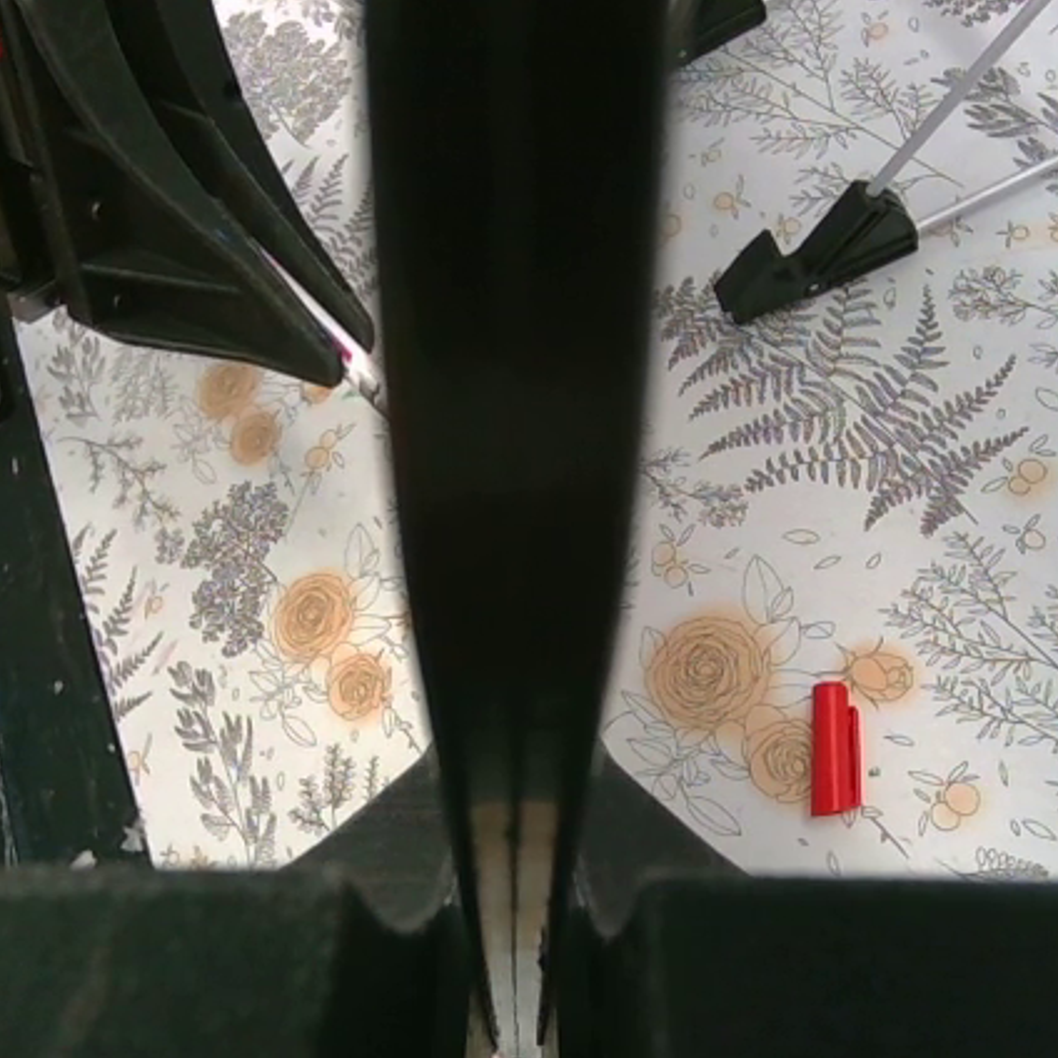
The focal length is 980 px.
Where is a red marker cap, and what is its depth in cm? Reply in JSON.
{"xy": [839, 764], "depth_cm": 29.9}
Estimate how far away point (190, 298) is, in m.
0.288
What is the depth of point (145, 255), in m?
0.283
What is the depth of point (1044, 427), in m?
0.320
